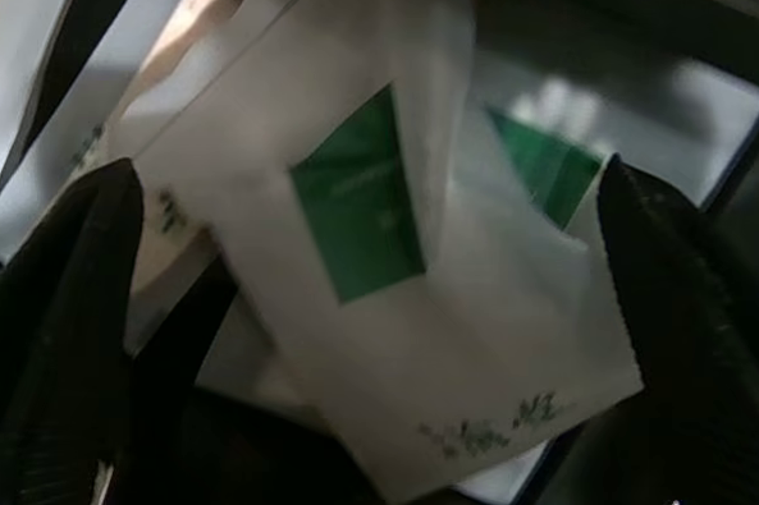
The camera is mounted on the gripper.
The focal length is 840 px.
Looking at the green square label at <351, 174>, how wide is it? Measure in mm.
18
